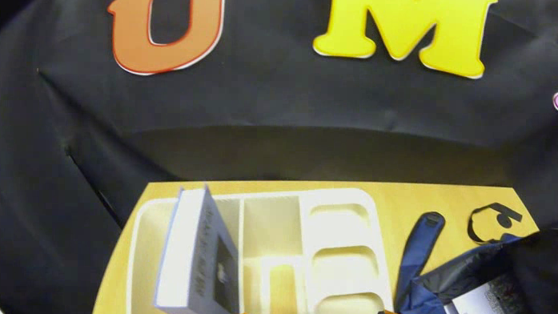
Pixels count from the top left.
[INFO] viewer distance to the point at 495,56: 346 mm.
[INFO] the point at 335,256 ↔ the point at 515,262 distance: 312 mm.
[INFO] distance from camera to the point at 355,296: 243 mm.
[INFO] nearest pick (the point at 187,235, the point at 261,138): The point at 187,235.
